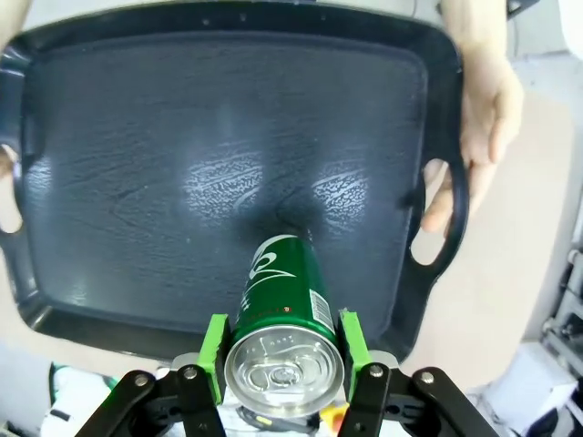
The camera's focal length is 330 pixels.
1. Work out which of the spot at <553, 65> and the spot at <315, 418> is closer to the camera.
It looks like the spot at <315, 418> is nearer.
2. distance from camera to the spot at <506, 161>?
Roughly 44.7 cm.
3. Which one is closer to the lens, the spot at <517, 255> or the spot at <107, 408>, in this image?
The spot at <107, 408> is nearer the lens.
4. Would you say the spot at <543, 331> lies more than 73 cm from where the camera is? Return a boolean.
True
